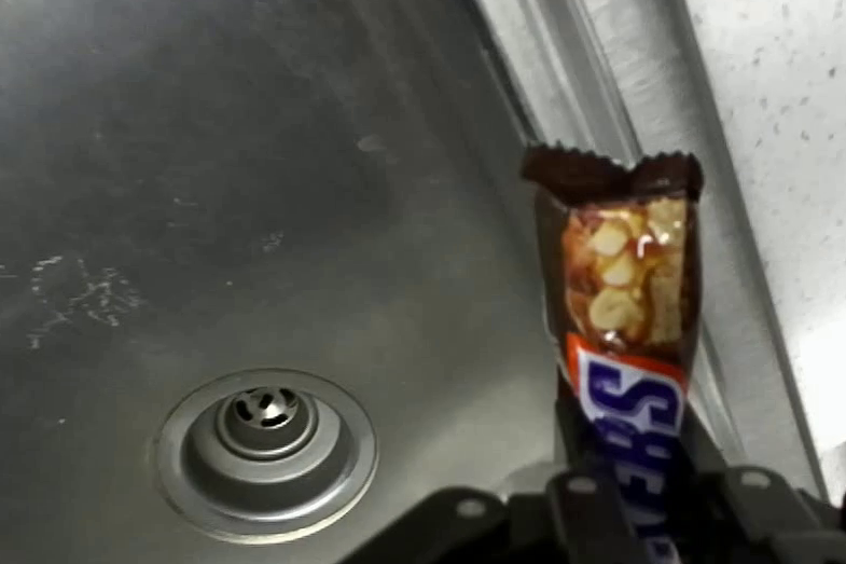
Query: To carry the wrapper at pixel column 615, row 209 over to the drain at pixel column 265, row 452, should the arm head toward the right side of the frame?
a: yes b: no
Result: b
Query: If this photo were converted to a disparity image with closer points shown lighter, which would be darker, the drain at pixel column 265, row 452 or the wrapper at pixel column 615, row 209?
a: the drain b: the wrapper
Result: a
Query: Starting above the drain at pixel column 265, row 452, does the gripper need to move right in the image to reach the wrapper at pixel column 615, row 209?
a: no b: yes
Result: b
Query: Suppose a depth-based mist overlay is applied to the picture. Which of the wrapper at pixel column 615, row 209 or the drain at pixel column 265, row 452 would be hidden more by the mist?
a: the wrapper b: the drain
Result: b
